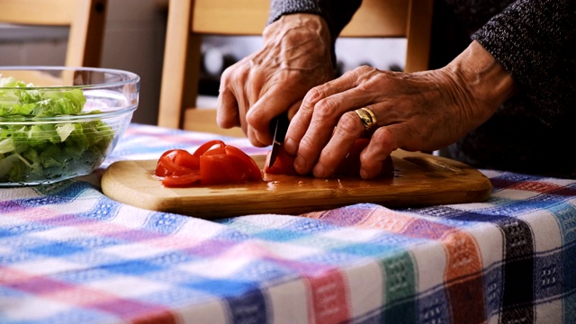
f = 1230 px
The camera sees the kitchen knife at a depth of 1064 mm.
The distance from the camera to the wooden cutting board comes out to 935 mm.
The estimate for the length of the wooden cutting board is 302 mm.
